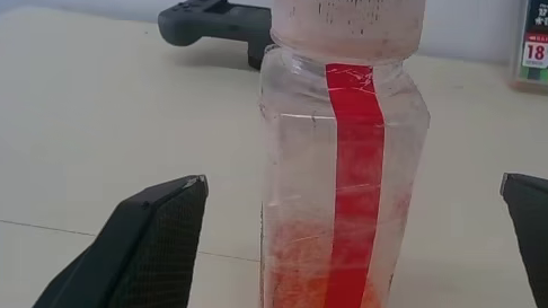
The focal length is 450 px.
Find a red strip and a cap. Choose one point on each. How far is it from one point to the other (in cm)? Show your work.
Red strip: pixel (360, 119), depth ≈ 10.1 cm
Cap: pixel (339, 10), depth ≈ 9.7 cm
Gap across the image ≈ 2.4 cm
Depth gap = 10.1 - 9.7 = 0.4 cm
Total distance = √(gap across the image² + depth gap²) = √(2.4² + 0.4²) = 2.4 cm
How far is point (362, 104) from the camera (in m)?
0.10
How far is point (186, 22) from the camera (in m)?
0.43
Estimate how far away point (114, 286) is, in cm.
6.1
